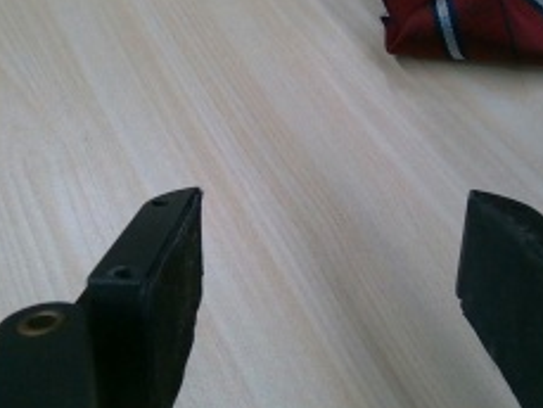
i need the depth for the point at (58, 39)
Answer: From where the picture was taken, the point at (58, 39) is about 0.224 m away.
Say the depth of the point at (477, 295).
Answer: The point at (477, 295) is at a depth of 0.095 m.
The point at (27, 55) and the point at (368, 62): which one is nearer to the camera?
Answer: In the comparison between the point at (27, 55) and the point at (368, 62), the closer to the camera is the point at (368, 62).
Compute the depth difference, the point at (79, 77) minus the point at (406, 257).
Answer: Along the optical axis, the point at (79, 77) is offset behind the point at (406, 257) by 0.045 m.
For this image, determine the depth of the point at (283, 53).
Answer: The point at (283, 53) is at a depth of 0.201 m.
